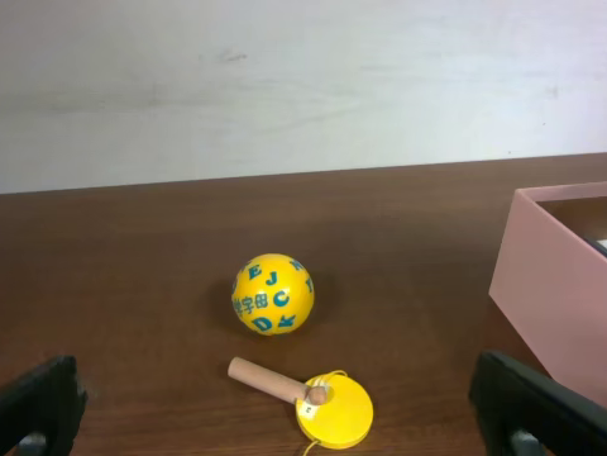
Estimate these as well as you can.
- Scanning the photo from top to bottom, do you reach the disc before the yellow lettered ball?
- no
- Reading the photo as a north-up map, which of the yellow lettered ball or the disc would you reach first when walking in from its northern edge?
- the yellow lettered ball
